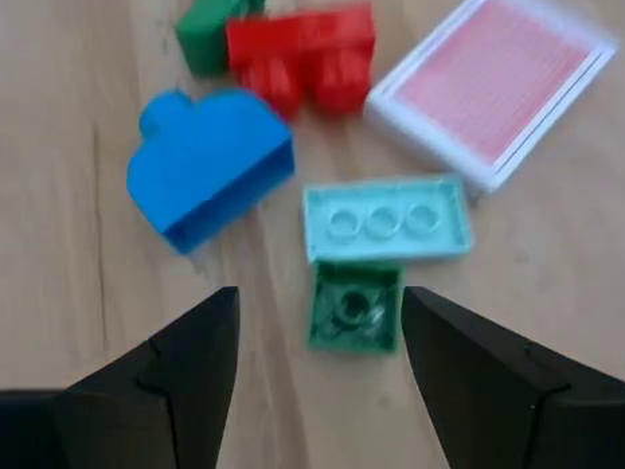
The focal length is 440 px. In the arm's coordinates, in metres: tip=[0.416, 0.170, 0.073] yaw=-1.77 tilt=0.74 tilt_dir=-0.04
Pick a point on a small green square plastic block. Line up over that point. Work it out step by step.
Small green square plastic block: at (355, 288)
Where the gripper would land: (328, 332)
Error right in the image ≈ 0.011 m
Error up in the image ≈ 0.016 m
Image right, in the arm's axes = (cos(yaw), sin(yaw)) = (cos(-1.77), sin(-1.77)) = (-0.198, -0.980)
Image up, in the arm's axes = (-sin(yaw), cos(yaw)) = (0.980, -0.198)
Move = error right * image right + error up * image up = 0.011 * (-0.198, -0.980) + 0.016 * (0.980, -0.198) = (0.014, -0.014) m
Goal = tip + move = (0.416, 0.170) + (0.014, -0.014) = (0.430, 0.156) m
Distance to move = sqrt(0.014^2 + (-0.014)^2) = 0.01980 m
Lined up before the move (within 0.02 m)? 0.01980 < 0.02, so yes
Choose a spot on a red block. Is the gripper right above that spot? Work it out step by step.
Red block: at (299, 53)
Where the gripper would land: (328, 332)
Error right in the image ≈ -0.007 m
Error up in the image ≈ 0.113 m
Image right, in the arm's axes = (cos(yaw), sin(yaw)) = (cos(-1.77), sin(-1.77)) = (-0.198, -0.980)
Image up, in the arm's axes = (-sin(yaw), cos(yaw)) = (0.980, -0.198)
Move = error right * image right + error up * image up = -0.007 * (-0.198, -0.980) + 0.113 * (0.980, -0.198) = (0.112, -0.016) m
Goal = tip + move = (0.416, 0.170) + (0.112, -0.016) = (0.528, 0.154) m
Distance to move = sqrt(0.112^2 + (-0.016)^2) = 0.113 m
Lined up (within 0.02 m)? 0.113 >= 0.02, so no
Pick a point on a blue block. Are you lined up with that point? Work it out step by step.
Blue block: at (213, 159)
Where the gripper would land: (328, 332)
Error right in the image ≈ -0.040 m
Error up in the image ≈ 0.062 m
Image right, in the arm's axes = (cos(yaw), sin(yaw)) = (cos(-1.77), sin(-1.77)) = (-0.198, -0.980)
Image up, in the arm's axes = (-sin(yaw), cos(yaw)) = (0.980, -0.198)
Move = error right * image right + error up * image up = -0.040 * (-0.198, -0.980) + 0.062 * (0.980, -0.198) = (0.069, 0.027) m
Goal = tip + move = (0.416, 0.170) + (0.069, 0.027) = (0.485, 0.197) m
Distance to move = sqrt(0.069^2 + 0.027^2) = 0.074 m
Lined up (within 0.02 m)? 0.074 >= 0.02, so no
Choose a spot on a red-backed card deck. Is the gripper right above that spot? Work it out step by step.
Red-backed card deck: at (479, 92)
Where the gripper would land: (328, 332)
Error right in the image ≈ 0.067 m
Error up in the image ≈ 0.098 m
Image right, in the arm's axes = (cos(yaw), sin(yaw)) = (cos(-1.77), sin(-1.77)) = (-0.198, -0.980)
Image up, in the arm's axes = (-sin(yaw), cos(yaw)) = (0.980, -0.198)
Move = error right * image right + error up * image up = 0.067 * (-0.198, -0.980) + 0.098 * (0.980, -0.198) = (0.083, -0.085) m
Goal = tip + move = (0.416, 0.170) + (0.083, -0.085) = (0.499, 0.085) m
Distance to move = sqrt(0.083^2 + (-0.085)^2) = 0.119 m
Lined up (within 0.02 m)? 0.119 >= 0.02, so no
